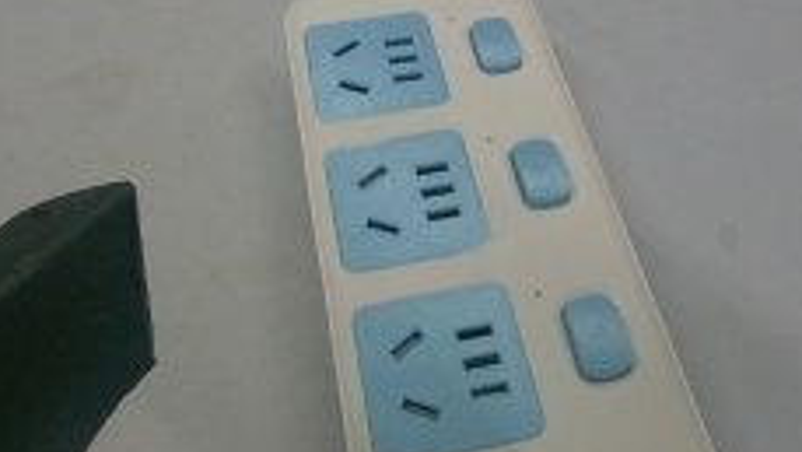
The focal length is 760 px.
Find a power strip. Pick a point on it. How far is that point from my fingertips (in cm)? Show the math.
Where the fingertips would meet: at (507, 204), depth ≈ 11.2 cm
Power strip: at (488, 282), depth ≈ 16.6 cm
Ahead = object depth - fingertip depth = 16.6 - 11.2 = 5.4 cm
Right of the fingertips ≈ 0.0 cm
Down from the fingertips ≈ 2.0 cm
Straight-line distance = √(ahead² + right² + down²) = √(5.4² + 0.0² + 2.0²) = 5.8 cm
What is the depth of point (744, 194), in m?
0.215
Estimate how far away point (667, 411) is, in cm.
15.1
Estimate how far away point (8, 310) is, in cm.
6.7
